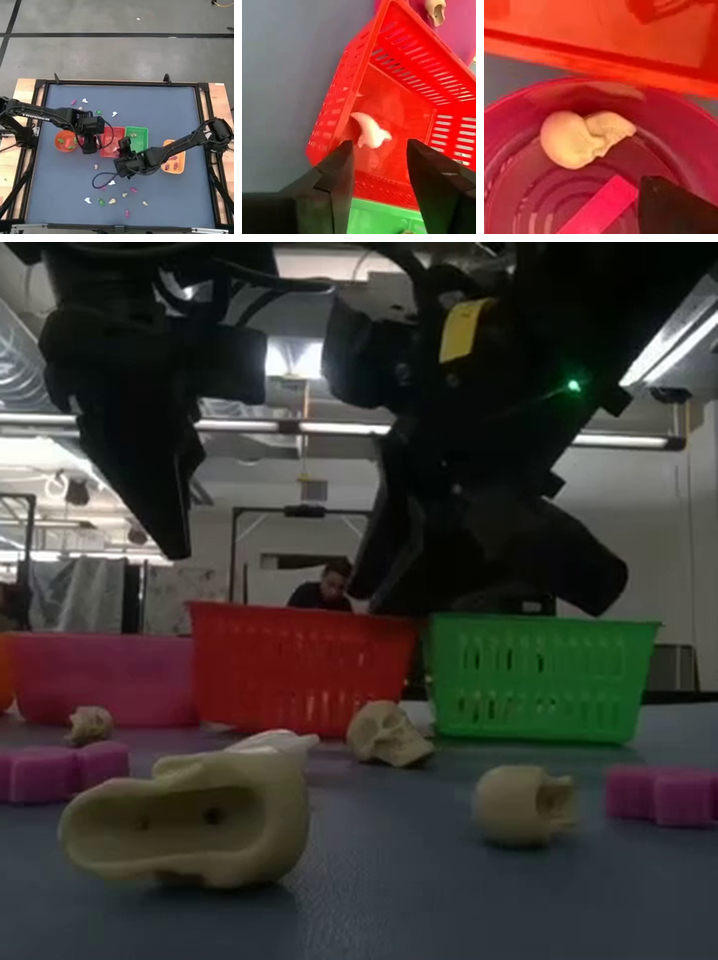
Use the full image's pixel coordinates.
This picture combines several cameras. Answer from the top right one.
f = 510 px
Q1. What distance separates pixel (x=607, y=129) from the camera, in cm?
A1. Approx. 18.4 cm.

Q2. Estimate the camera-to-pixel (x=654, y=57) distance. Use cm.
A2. Approx. 20.3 cm.

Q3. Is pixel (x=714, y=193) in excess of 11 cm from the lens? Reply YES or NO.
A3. YES.

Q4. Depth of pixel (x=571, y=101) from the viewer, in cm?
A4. Approx. 18.2 cm.

